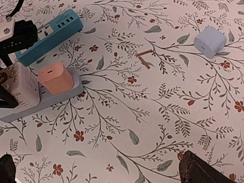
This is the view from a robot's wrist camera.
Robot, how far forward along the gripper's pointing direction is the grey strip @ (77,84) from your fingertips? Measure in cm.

20.2 cm

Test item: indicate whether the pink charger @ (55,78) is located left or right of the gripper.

left

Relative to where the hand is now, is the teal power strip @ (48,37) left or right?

left

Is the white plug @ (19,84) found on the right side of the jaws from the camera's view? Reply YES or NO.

NO

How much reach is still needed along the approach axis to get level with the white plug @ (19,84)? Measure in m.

0.169 m

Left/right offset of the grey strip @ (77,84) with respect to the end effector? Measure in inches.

left by 1.1 in

